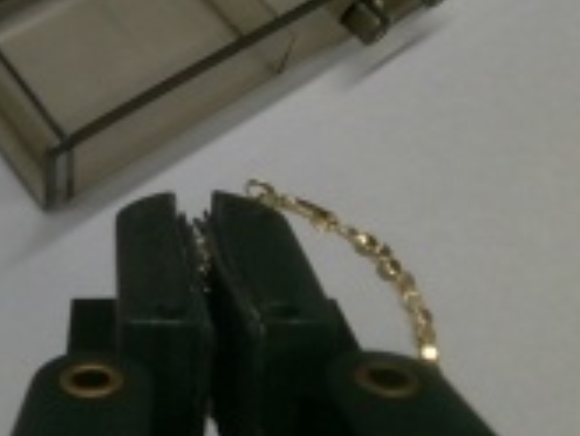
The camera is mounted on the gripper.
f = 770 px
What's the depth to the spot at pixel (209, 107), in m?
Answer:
0.207 m
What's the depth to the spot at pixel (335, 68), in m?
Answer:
0.233 m
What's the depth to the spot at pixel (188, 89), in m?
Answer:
0.187 m
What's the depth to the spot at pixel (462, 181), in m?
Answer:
0.224 m
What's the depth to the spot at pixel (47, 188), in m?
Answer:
0.177 m
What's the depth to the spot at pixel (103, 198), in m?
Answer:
0.194 m
